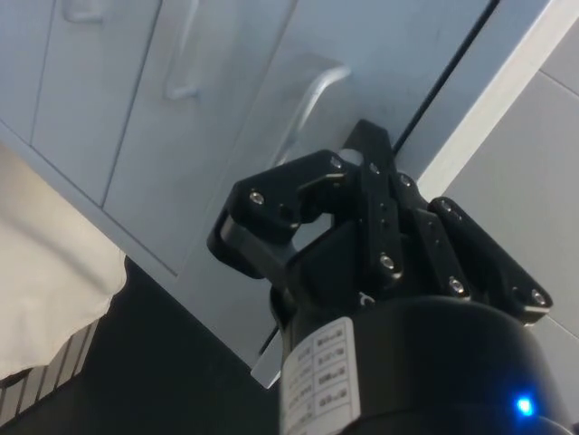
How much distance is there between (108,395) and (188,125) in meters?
0.89

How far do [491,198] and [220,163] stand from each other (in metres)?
0.86

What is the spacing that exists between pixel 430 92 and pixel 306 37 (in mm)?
66

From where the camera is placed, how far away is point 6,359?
2.600ft

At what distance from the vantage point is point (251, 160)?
0.31 m

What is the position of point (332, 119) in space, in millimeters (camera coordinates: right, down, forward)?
(20, -53, 270)

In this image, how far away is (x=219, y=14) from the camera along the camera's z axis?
0.28 m

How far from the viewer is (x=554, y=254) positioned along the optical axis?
1.05 metres

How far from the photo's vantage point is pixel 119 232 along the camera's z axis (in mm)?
391

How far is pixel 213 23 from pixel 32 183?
15.02 inches

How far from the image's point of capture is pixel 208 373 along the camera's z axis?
112.8 cm

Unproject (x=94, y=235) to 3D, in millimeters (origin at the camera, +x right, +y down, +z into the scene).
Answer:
(-270, 11, 759)

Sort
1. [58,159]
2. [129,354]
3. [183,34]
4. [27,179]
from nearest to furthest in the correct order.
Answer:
[183,34]
[58,159]
[27,179]
[129,354]

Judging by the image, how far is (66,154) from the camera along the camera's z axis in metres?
0.39

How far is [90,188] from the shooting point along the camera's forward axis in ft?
1.28

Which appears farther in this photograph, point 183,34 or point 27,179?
point 27,179

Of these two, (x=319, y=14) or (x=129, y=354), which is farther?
(x=129, y=354)

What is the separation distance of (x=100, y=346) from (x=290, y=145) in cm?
89.7

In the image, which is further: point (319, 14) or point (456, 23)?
point (319, 14)

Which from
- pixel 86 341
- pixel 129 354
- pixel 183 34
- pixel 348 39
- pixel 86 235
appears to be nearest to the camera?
pixel 348 39

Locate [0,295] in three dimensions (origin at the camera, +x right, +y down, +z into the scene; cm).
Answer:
(-35.7, 8.4, 68.1)

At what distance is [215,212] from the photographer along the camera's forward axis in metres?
0.34

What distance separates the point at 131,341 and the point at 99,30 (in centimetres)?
86.5
